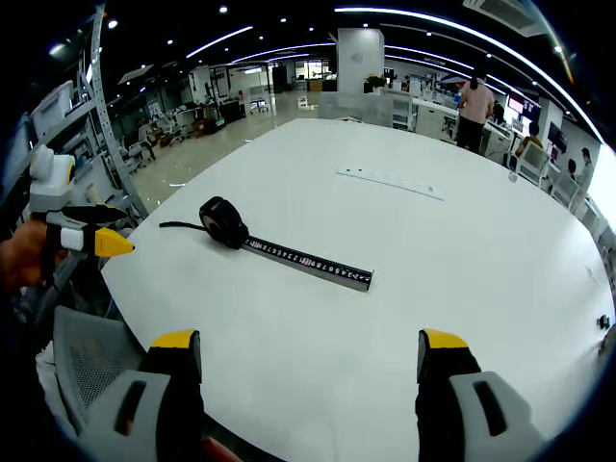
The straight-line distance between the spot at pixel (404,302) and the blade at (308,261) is 16.2 cm.
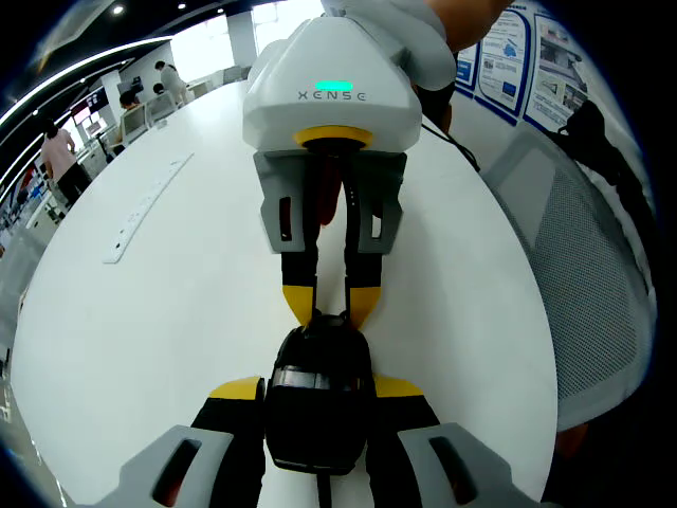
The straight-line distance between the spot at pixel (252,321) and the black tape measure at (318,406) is 12.8 cm.
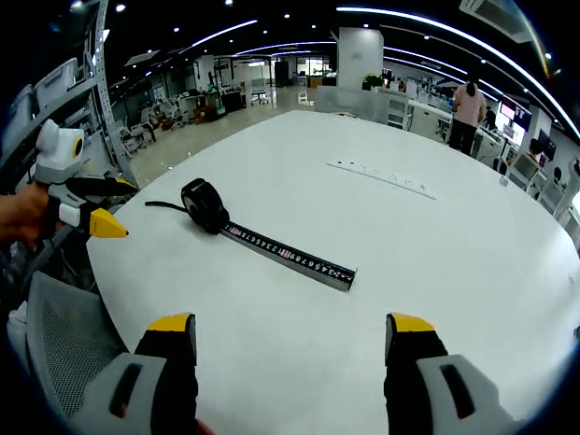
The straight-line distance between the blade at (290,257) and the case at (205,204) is 15.9 cm.
